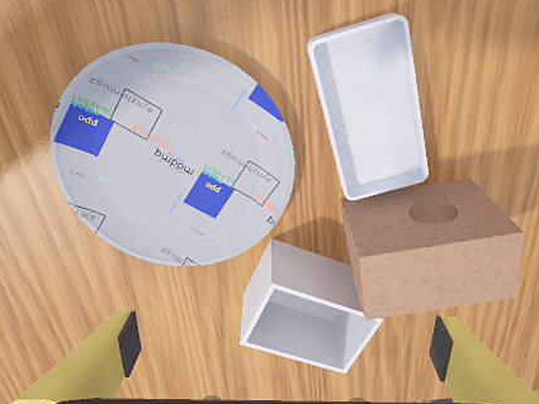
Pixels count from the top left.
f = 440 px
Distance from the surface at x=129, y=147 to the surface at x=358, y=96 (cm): 16.1 cm
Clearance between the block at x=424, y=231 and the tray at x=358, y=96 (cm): 0.5 cm
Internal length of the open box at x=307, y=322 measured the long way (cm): 8.2 cm
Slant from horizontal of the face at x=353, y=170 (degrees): 0 deg
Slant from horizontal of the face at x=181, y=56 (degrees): 27 deg
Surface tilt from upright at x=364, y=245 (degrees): 0 deg
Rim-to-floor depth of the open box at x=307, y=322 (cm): 5.4 cm
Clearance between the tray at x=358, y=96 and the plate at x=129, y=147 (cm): 2.6 cm
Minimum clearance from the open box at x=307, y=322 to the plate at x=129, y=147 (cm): 1.0 cm
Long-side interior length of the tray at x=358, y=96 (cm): 10.9 cm
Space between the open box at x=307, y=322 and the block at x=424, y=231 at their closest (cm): 1.0 cm
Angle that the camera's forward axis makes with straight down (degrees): 27 deg
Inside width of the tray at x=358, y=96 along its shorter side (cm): 5.6 cm
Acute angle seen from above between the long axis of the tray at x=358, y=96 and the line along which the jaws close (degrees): 73 deg
